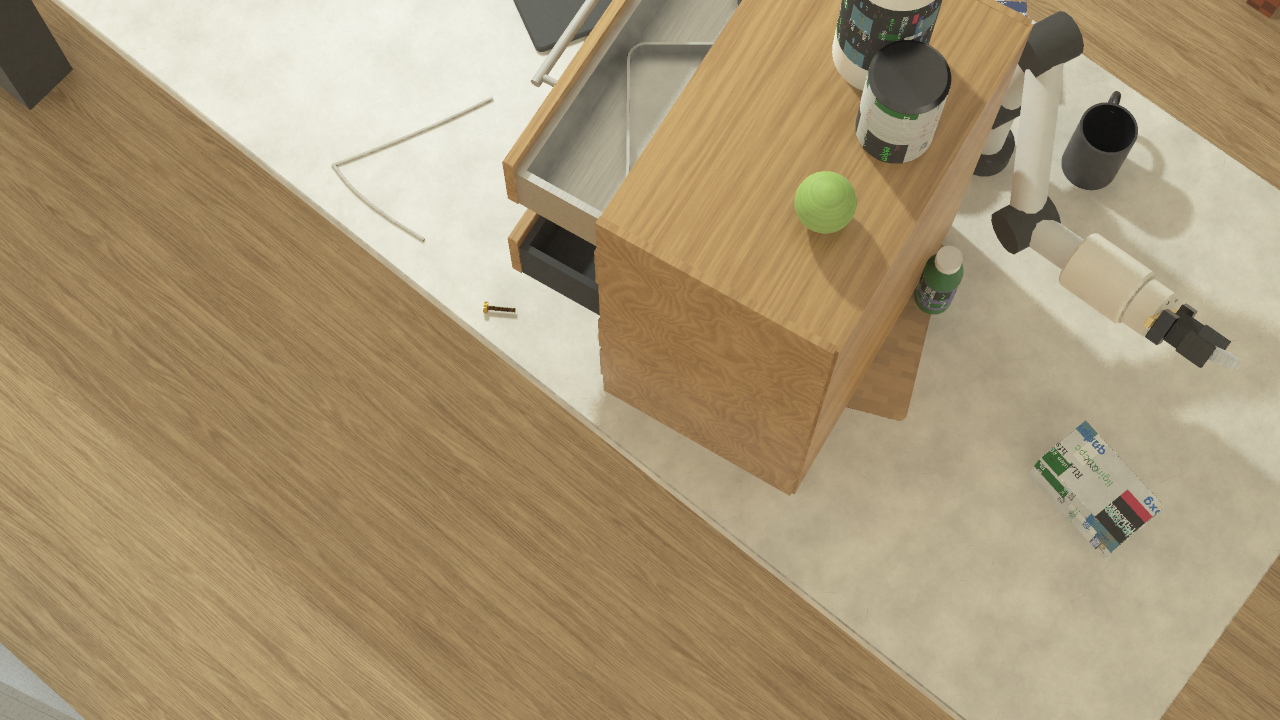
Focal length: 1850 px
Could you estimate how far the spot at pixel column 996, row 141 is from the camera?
2.20 m
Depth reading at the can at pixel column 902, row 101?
1.63 m
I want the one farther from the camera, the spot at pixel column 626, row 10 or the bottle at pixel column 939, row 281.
The bottle at pixel column 939, row 281
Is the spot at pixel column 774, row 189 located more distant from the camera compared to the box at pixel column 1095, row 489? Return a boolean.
False
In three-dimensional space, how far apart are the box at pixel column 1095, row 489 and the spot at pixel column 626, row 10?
0.76 m
